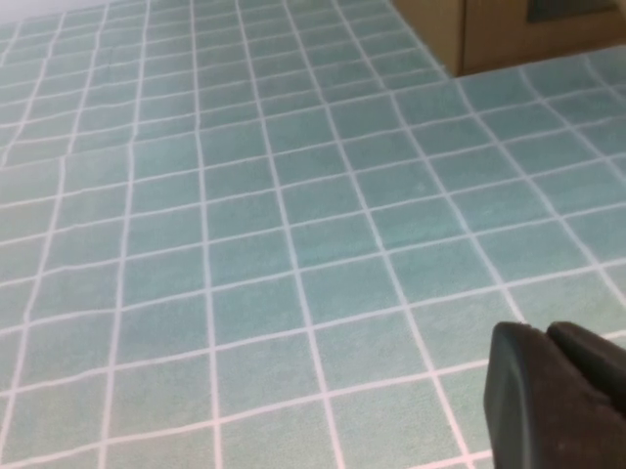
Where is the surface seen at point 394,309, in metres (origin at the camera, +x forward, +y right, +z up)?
(0.301, 0.040, -0.035)

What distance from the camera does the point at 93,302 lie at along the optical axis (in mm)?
337

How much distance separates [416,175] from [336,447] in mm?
193

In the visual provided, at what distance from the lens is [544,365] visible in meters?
0.10

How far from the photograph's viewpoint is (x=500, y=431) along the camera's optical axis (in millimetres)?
107

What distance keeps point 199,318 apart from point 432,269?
12.7 cm

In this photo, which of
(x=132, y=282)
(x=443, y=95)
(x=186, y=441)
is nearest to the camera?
(x=186, y=441)

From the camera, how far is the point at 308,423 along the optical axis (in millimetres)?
260

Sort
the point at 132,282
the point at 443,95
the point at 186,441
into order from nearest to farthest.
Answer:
the point at 186,441 → the point at 132,282 → the point at 443,95

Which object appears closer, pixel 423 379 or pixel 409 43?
pixel 423 379

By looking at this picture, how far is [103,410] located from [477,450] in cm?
17.0

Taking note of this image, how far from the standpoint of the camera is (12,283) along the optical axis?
1.180ft

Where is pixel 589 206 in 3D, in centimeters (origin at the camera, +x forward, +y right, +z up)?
(33.8, 15.4, 1.9)

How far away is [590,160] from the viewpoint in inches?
14.50

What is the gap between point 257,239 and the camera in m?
0.36

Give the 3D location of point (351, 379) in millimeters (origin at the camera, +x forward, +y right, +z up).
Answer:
(274, 17, -64)

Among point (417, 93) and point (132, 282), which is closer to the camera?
point (132, 282)

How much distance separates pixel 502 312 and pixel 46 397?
8.89 inches

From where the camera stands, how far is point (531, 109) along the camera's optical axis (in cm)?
41.9

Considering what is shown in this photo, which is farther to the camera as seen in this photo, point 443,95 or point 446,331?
point 443,95

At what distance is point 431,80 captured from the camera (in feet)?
1.54

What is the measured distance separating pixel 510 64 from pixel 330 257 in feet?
0.79

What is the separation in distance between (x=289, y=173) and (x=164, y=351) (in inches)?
6.11
